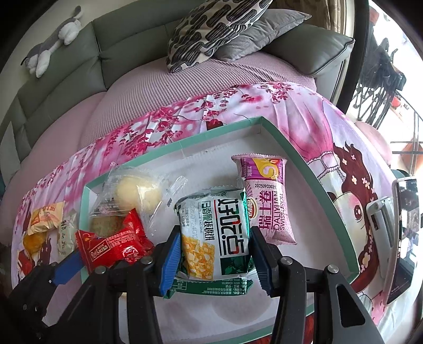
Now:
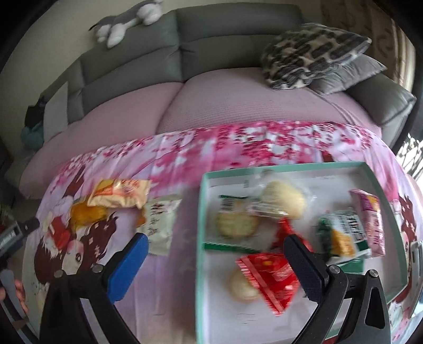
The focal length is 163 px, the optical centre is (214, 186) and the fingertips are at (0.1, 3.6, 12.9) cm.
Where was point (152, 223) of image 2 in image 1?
[62, 238]
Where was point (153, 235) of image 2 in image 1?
[64, 247]
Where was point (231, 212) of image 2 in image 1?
[99, 216]
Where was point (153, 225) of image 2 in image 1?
[63, 239]
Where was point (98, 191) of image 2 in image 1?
[32, 221]
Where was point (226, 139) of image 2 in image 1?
[113, 142]
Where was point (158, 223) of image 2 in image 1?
[65, 237]
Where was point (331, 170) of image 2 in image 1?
[214, 140]
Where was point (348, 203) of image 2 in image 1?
[235, 176]
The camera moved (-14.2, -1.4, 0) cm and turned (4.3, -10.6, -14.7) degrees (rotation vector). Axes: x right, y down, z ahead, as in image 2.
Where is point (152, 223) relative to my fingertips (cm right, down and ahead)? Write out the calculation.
Same point in image 1: (62, 238)
Lens distortion: too large to triangulate
Estimated depth ≈ 20.2 cm
Right of the camera ≈ -8.2 cm
Down from the camera ≈ 4.9 cm
Offset = (right, down, depth) − fingertips = (-8.2, 4.9, 20.2) − (0.1, 3.6, 12.9) = (-8.3, 1.3, 7.3) cm
Between the fingers? no
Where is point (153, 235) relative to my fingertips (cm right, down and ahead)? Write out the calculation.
Same point in image 1: (64, 247)
Lens distortion: too large to triangulate
Estimated depth ≈ 19.5 cm
Right of the camera ≈ -8.0 cm
Down from the camera ≈ 6.3 cm
Offset = (right, down, depth) − fingertips = (-8.0, 6.3, 19.5) − (0.1, 3.6, 12.9) = (-8.1, 2.7, 6.6) cm
Between the fingers? no
